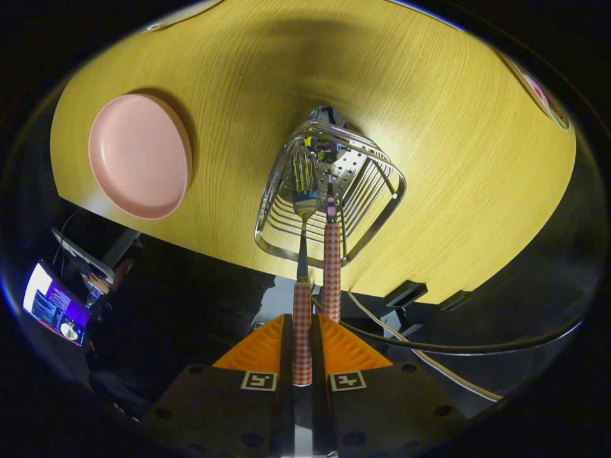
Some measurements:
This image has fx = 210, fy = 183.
[INFO] range to the spot at pixel (479, 196): 194 mm.
[INFO] range to the spoon at pixel (332, 254): 153 mm.
[INFO] range to the spot at pixel (397, 232): 254 mm.
